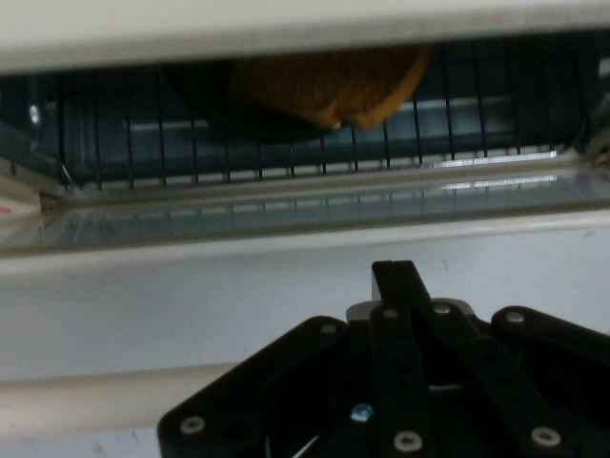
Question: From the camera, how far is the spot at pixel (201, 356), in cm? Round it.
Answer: 46 cm

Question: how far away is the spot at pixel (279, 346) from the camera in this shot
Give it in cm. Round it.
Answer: 13 cm

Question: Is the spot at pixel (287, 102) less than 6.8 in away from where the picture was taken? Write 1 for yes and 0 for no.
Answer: 0

